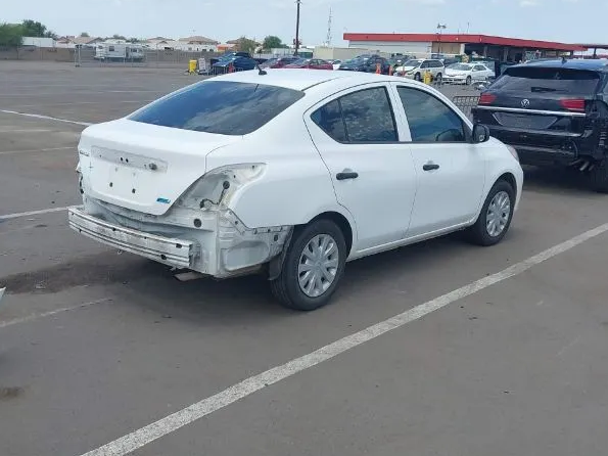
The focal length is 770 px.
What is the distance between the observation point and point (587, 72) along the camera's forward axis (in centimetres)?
1049

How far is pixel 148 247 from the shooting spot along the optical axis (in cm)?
515

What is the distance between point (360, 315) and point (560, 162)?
5743mm

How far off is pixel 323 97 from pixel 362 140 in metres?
0.47

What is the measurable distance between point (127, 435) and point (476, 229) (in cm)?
467

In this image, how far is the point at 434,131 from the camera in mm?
6788

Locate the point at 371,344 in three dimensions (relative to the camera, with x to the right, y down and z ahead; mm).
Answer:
(451, 777, 5188)

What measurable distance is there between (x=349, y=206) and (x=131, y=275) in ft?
6.33

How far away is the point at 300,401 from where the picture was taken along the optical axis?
4312 mm

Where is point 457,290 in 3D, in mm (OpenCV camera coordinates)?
(1257, 518, 6411)

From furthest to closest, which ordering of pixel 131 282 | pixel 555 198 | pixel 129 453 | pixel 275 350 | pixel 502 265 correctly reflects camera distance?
pixel 555 198 → pixel 502 265 → pixel 131 282 → pixel 275 350 → pixel 129 453

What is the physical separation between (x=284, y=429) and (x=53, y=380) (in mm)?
1415

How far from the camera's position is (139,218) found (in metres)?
5.30

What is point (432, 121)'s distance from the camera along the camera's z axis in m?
6.81

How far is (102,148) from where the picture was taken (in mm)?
5479

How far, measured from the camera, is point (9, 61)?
65.6 m

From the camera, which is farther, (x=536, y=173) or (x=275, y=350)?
(x=536, y=173)

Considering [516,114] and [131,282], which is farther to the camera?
[516,114]

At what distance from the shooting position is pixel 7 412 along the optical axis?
402cm

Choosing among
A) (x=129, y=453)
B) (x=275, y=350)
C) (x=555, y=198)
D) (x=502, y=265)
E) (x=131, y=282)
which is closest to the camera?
(x=129, y=453)

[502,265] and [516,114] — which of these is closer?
[502,265]

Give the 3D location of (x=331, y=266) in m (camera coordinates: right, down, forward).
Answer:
(0.20, 0.28, 5.74)

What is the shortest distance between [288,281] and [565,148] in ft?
20.4
